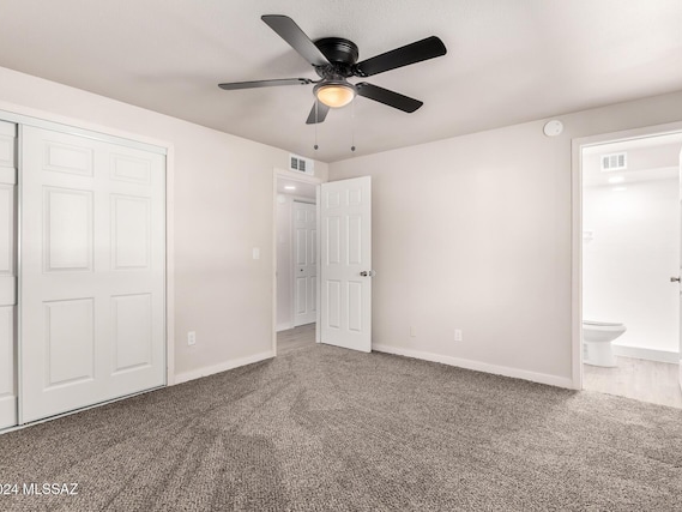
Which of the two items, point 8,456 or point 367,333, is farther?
point 367,333

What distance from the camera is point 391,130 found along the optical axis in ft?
11.8

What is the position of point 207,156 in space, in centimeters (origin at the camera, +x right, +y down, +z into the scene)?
(-127, -96, 363)

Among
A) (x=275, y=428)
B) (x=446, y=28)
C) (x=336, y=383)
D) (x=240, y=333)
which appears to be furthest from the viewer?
(x=240, y=333)

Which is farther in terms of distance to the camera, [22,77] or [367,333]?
[367,333]

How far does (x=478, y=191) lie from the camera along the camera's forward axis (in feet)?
12.0

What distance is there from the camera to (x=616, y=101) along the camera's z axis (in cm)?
284

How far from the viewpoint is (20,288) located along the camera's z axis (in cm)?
259

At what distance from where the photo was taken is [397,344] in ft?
14.1

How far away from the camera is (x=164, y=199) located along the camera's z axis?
333 cm

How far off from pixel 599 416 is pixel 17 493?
11.4ft

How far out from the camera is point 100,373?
2952mm

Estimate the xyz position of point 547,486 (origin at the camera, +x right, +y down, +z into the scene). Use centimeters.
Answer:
(102, 114, 179)

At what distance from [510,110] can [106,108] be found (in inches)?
128

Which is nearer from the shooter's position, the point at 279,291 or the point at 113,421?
the point at 113,421

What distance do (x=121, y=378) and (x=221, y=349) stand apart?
34.7 inches

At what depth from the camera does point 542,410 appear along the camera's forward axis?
2664mm

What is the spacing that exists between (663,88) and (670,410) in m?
2.37

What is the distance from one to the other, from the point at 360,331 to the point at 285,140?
2309 mm

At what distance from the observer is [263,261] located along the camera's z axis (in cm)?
412

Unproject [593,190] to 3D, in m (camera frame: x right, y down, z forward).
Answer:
(3.11, -0.81, 4.40)

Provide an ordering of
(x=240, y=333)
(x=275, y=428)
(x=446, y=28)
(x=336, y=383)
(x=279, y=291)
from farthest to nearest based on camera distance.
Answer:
(x=279, y=291) > (x=240, y=333) > (x=336, y=383) > (x=275, y=428) > (x=446, y=28)

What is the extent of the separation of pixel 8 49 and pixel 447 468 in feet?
11.5
